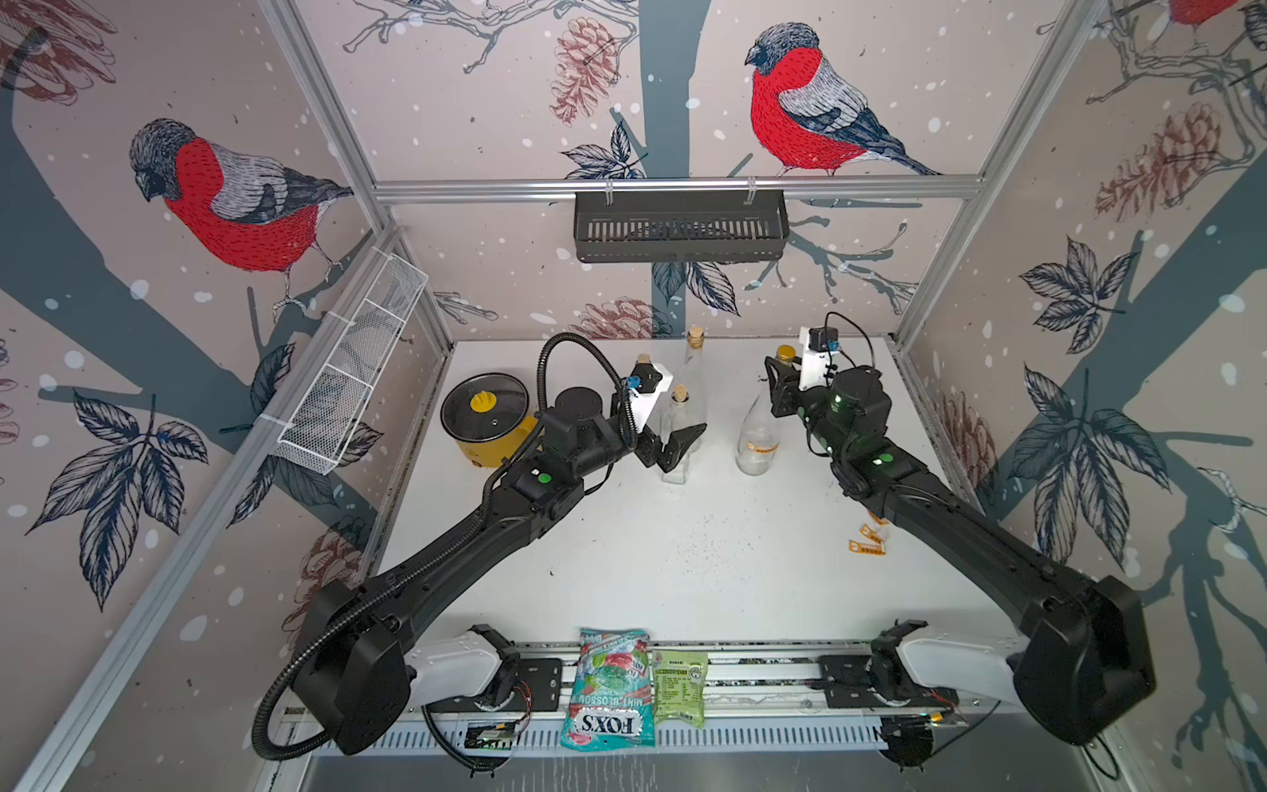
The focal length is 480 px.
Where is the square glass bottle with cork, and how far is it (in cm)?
(644, 367), 60.8 cm
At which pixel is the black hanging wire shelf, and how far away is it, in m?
(606, 231), 0.949 m
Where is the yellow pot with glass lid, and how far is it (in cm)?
(487, 418), 92.4 cm
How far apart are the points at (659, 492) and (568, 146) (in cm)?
69.7
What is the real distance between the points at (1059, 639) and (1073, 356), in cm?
51.4
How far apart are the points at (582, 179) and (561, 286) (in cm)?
27.0
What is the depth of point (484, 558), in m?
0.494
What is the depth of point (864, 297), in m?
1.186
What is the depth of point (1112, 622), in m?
0.429
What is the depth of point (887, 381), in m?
1.159
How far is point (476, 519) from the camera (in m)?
0.513
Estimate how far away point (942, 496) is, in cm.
53.4
